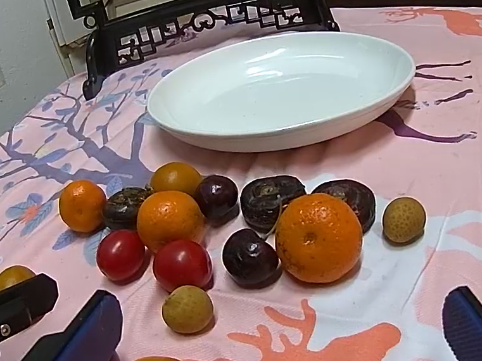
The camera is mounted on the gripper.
Query: A sideways reach starts at the small tan fruit at [406, 215] and ends at the dark plum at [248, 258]. Which image direction is that, left or right?
Options: right | left
Result: left
Query: If a curtain were drawn across the photo starting from the left edge, would the small tan fruit at [406, 215] be hidden before the centre is?
Options: no | yes
Result: no
